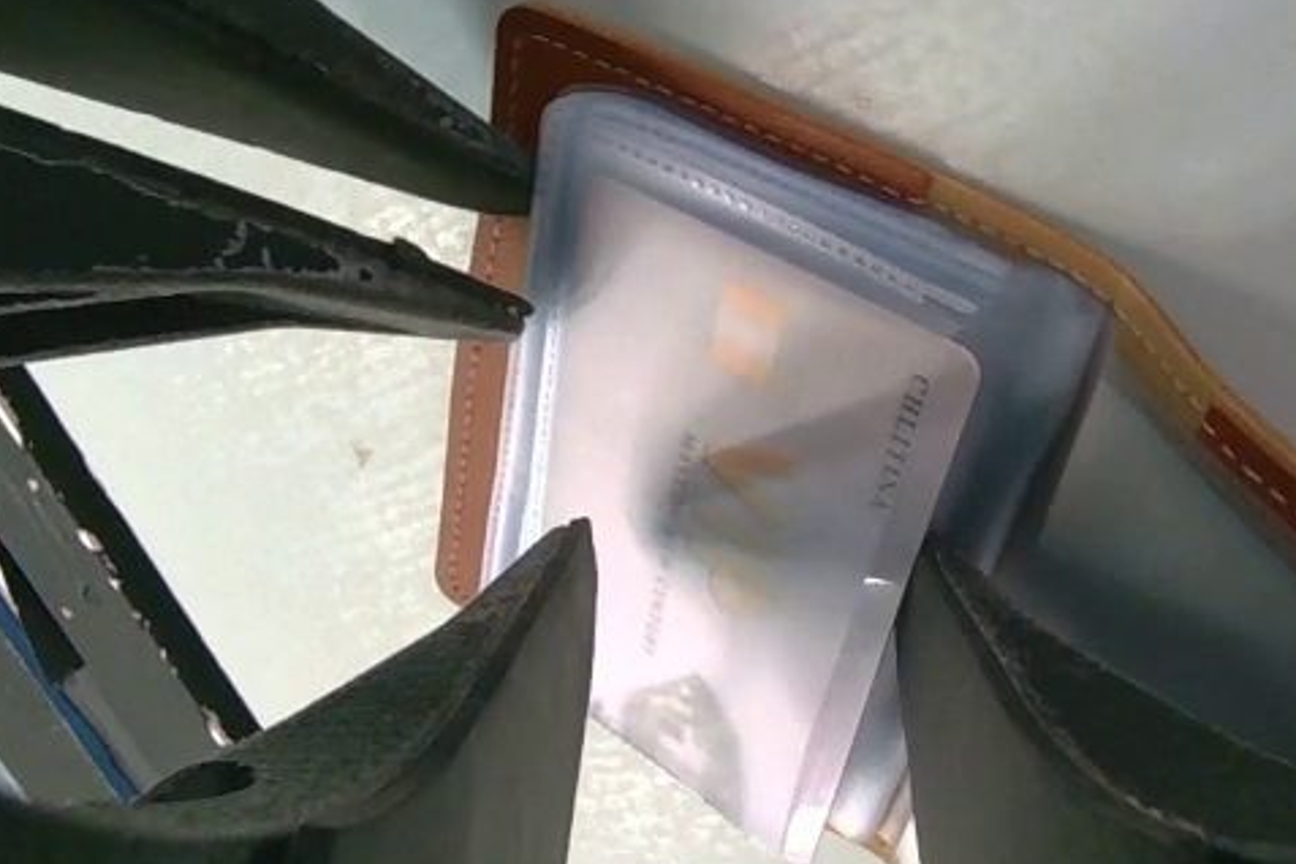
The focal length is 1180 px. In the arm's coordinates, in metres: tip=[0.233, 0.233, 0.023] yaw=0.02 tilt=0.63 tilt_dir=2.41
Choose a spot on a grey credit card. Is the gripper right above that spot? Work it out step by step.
Grey credit card: pixel (740, 417)
Where the gripper would land: (749, 543)
Gap right in the picture ~ -0.002 m
Gap up in the picture ~ 0.017 m
Picture right, in the arm's axes = (cos(yaw), sin(yaw)) = (cos(0.02), sin(0.02)) = (1.000, 0.020)
Picture up, in the arm's axes = (-sin(yaw), cos(yaw)) = (-0.020, 1.000)
Move = gap right * picture right + gap up * picture up = -0.002 * (1.000, 0.020) + 0.017 * (-0.020, 1.000) = (-0.002, 0.017) m
Goal = tip + move = (0.233, 0.233) + (-0.002, 0.017) = (0.231, 0.250) m
Distance to move = sqrt((-0.002)**2 + 0.017**2) = 0.017 m
Lined up (within 0.02 m)? 0.017 < 0.02, so yes
